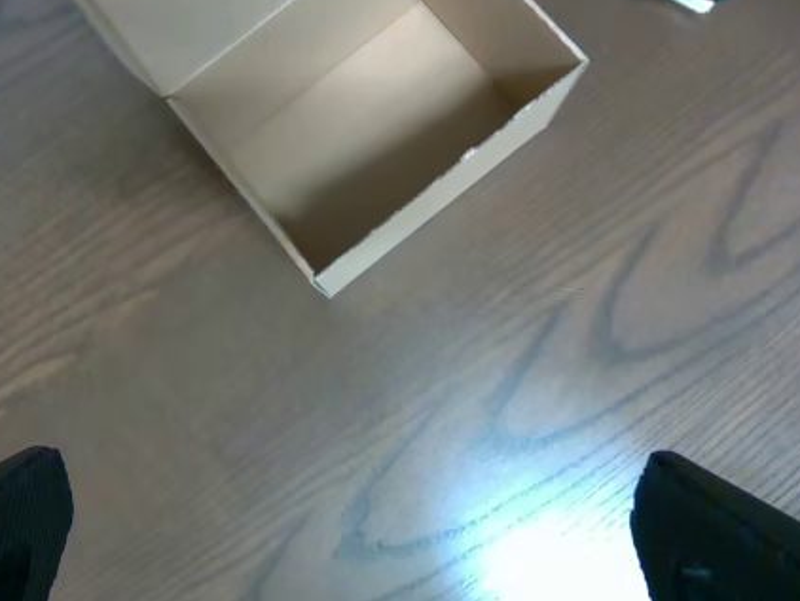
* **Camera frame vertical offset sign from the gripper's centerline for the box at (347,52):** up
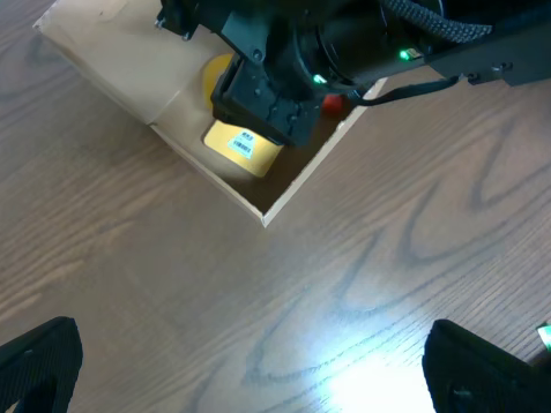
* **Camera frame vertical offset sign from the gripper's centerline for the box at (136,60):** up
